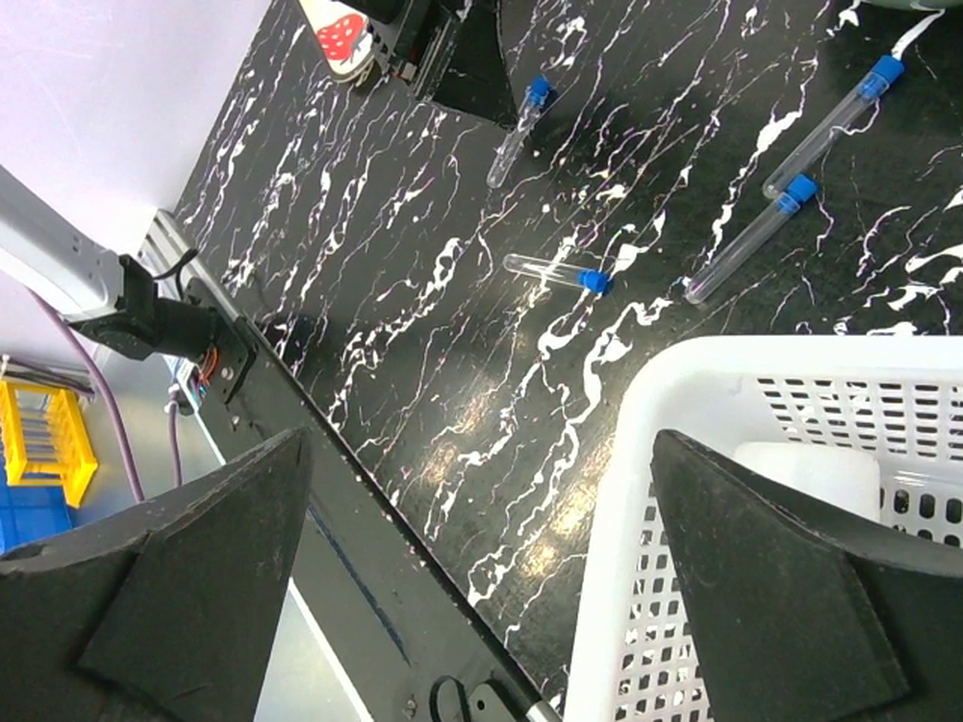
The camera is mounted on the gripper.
### Dragging the white basket seen at <884, 397> to the right in the image: toward the centre or away from the centre?
away from the centre

### Suppose the image were accidentally flipped left-to-right. On which side of centre would the white basket seen at <884, 397> then be, left or right?
left

